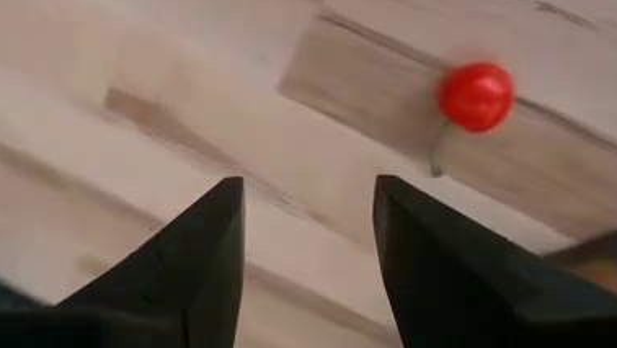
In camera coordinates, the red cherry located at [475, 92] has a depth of 0.179 metres.
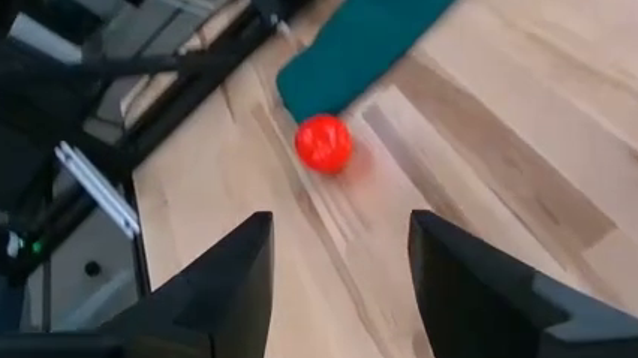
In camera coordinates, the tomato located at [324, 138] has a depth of 0.441 metres.
